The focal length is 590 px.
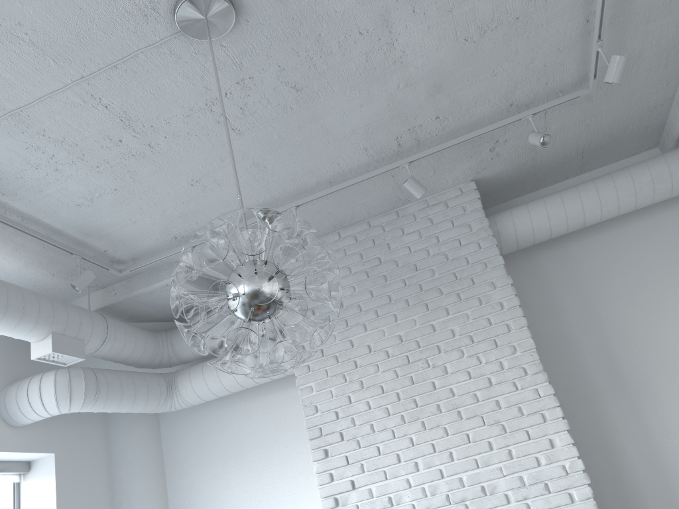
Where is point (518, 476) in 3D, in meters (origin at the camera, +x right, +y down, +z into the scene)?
(1.09, 1.35, 3.57)

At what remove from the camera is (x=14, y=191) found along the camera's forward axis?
10.5 feet

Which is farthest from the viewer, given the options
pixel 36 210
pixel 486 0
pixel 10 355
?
pixel 10 355

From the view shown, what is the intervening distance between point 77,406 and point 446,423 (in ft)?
8.23

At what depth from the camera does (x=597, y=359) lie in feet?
13.7

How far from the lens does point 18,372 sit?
4.29 metres

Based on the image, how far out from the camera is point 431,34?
2863 millimetres

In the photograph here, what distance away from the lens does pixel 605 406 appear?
4071 millimetres

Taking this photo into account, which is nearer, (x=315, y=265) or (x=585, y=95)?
(x=315, y=265)

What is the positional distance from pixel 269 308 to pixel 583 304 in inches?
126

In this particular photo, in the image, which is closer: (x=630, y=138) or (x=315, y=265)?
(x=315, y=265)

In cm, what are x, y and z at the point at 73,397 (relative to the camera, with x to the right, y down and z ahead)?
(-181, 98, 401)

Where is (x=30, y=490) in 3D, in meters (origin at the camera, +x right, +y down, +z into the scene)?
(-2.27, 1.73, 4.31)

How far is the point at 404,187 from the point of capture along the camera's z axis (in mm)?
4178

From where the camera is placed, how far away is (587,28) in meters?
3.09

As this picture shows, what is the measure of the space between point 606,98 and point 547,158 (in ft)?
2.12

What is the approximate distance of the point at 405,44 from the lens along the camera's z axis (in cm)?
289

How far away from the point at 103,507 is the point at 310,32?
156 inches

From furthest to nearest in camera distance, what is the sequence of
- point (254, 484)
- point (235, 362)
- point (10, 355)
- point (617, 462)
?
point (254, 484) → point (10, 355) → point (617, 462) → point (235, 362)

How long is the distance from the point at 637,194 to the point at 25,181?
12.6 feet

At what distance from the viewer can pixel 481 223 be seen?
4.17 m

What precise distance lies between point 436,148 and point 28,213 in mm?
2467

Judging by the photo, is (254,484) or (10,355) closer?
(10,355)
